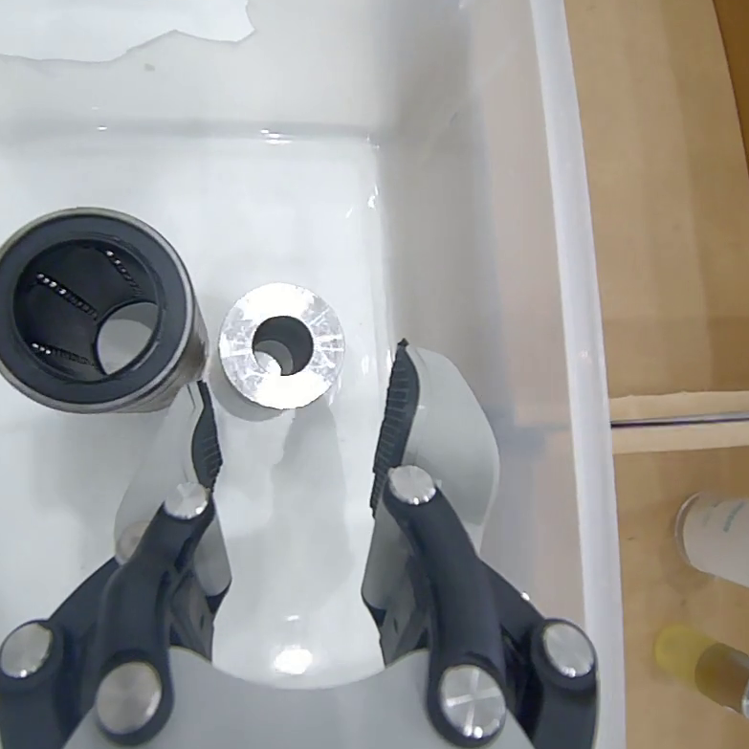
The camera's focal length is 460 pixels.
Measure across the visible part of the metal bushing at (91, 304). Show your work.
Actual span: about 5.2 cm
Edge pixels: (88, 208), (96, 413)
Span in pixels = sqrt((96 - 88)^2 + (413 - 208)^2) = 205 px
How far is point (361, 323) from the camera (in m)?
0.196
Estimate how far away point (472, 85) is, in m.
0.135
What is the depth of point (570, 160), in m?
0.105
